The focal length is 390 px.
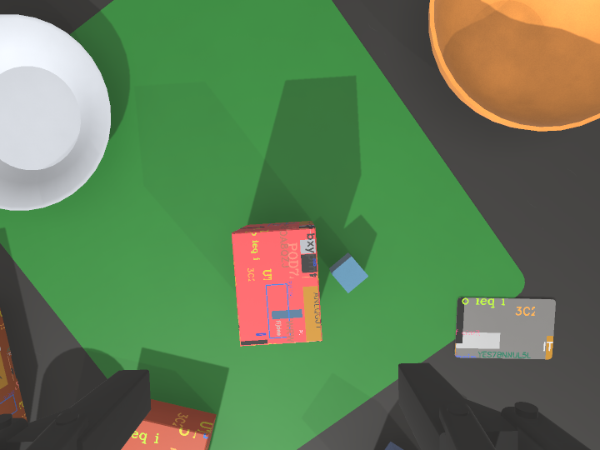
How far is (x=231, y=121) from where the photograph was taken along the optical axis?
1.074ft

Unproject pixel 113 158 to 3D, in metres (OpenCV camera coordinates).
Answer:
(-0.159, -0.057, 0.330)

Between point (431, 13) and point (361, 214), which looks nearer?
point (431, 13)

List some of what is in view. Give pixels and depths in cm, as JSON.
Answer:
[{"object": "block", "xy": [348, 272], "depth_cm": 31.4}, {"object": "plate", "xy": [47, 114], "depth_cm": 32.3}, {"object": "card", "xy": [504, 328], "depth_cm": 33.9}, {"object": "bowl", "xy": [521, 59], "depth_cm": 32.0}, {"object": "box", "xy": [277, 283], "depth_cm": 25.9}]

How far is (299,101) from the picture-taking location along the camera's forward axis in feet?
1.07

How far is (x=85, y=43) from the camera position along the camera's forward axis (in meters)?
0.32

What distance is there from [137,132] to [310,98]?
0.491 ft

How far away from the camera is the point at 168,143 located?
32.9cm

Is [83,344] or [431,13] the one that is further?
[83,344]

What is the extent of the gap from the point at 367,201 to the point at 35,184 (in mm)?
279

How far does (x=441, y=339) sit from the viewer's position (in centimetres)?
34.0

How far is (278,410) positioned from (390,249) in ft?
0.57

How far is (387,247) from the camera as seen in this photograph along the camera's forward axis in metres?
0.34

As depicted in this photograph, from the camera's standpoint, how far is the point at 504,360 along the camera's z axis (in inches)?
13.47

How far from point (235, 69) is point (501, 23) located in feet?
0.73

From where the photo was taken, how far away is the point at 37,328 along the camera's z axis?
0.34 m

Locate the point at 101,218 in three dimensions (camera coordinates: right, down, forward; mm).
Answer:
(-172, -5, 333)

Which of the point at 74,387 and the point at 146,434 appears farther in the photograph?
the point at 74,387
